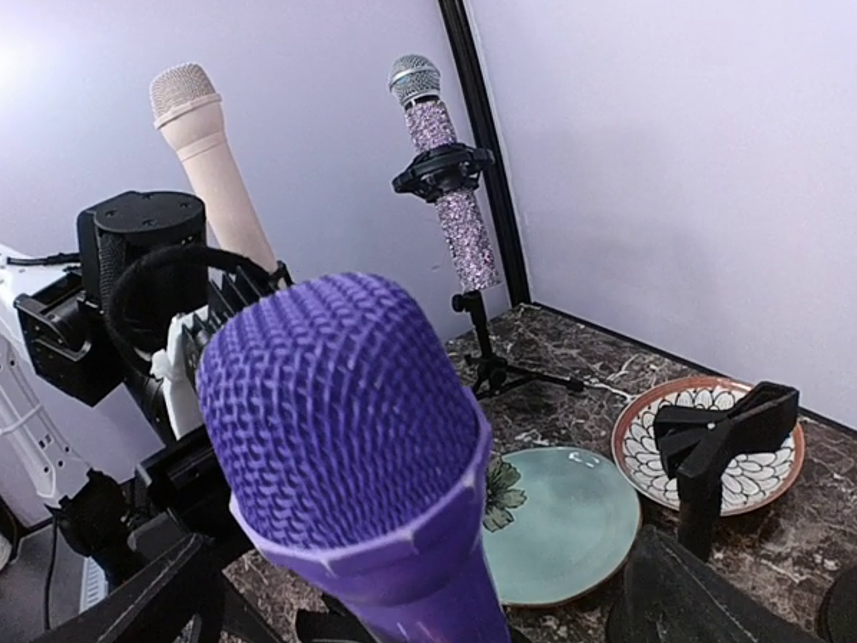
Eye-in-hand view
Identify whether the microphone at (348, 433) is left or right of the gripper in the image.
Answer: Left
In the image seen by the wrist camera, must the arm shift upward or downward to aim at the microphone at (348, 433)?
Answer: Up
